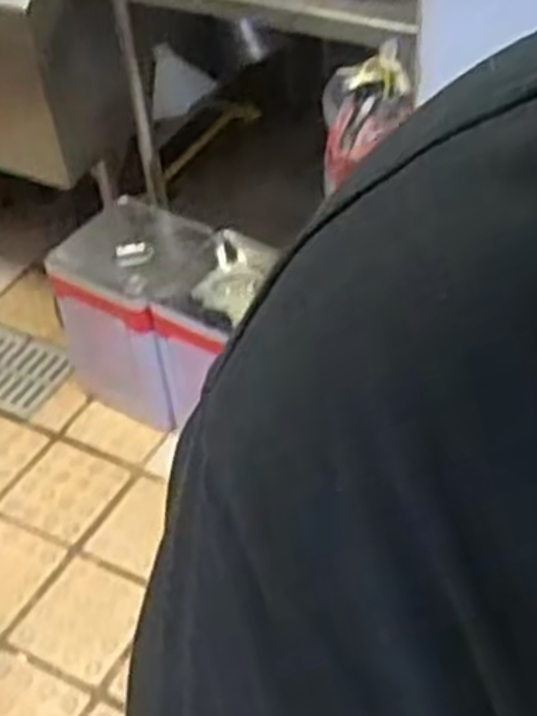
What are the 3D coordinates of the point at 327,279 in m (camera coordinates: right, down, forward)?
(0.010, -0.013, 0.162)

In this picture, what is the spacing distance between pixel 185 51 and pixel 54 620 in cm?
107.1

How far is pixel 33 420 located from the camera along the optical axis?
1959 mm

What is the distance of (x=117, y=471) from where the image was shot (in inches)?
72.24

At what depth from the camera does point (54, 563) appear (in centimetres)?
171.9

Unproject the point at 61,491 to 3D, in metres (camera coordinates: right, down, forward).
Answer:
(-0.375, 0.242, 1.817)

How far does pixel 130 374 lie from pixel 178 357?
96 millimetres

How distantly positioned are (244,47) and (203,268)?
545 mm

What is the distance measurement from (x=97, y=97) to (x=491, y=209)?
1848 millimetres

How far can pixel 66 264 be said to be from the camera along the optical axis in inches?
69.81

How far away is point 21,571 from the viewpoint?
1717mm

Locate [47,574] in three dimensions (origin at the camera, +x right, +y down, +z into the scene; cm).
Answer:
(-37.4, 36.8, 170.5)

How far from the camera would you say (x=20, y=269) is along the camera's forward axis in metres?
2.331

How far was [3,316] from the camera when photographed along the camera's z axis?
2.196 metres

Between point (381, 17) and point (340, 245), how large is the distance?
1400 millimetres

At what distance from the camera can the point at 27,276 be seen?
2.295m

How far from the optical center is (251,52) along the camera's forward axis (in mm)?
2004
